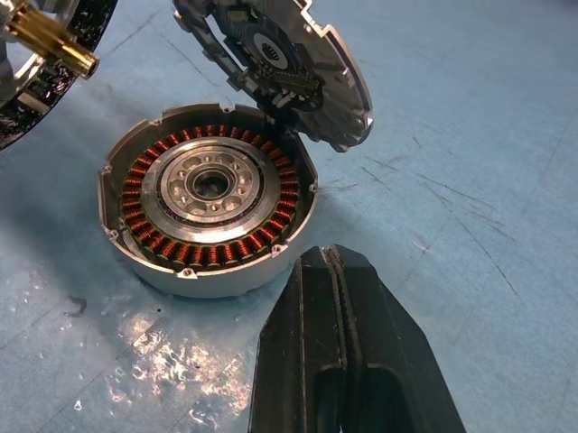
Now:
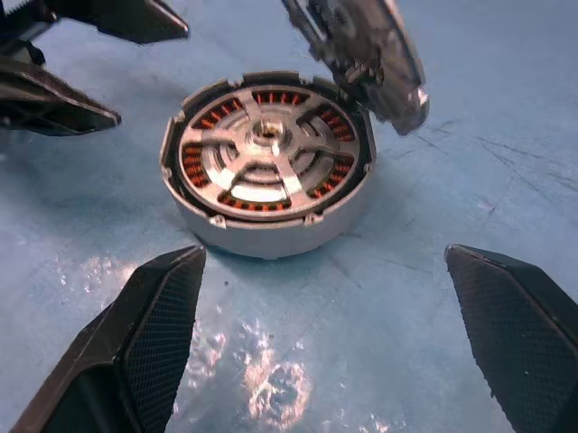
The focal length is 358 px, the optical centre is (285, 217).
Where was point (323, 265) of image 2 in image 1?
[258, 294]
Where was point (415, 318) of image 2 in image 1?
hidden
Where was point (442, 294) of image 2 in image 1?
hidden
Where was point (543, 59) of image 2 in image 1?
[489, 105]
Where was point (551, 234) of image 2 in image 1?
[476, 276]
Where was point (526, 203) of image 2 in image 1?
[457, 244]
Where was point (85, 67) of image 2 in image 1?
hidden
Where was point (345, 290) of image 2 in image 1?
hidden
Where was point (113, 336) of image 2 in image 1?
on the gripper
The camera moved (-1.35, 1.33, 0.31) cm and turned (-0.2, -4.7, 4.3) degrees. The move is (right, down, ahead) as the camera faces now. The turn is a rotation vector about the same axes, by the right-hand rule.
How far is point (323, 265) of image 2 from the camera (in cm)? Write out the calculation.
In image 1: (258, 294)
Lens distortion: small
Corrected for the turn = (258, 294) rotated by (0.2, 4.7, -4.3) degrees = (293, 293)
Shift in x = 293 - 323 = -30 px
Pixels from centre = 293 - 285 = 8 px
Depth = (focal length * move right - pixels from centre * move ahead) / shift = (358 * (-1.35) - 8 * 0.31) / (-30) = (-483.3 - 2.48) / (-30) = -485.78 / (-30) = 16.2 cm
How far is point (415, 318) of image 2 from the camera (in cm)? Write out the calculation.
In image 1: hidden, so can't triangulate
Estimated depth ~ 14.7 cm
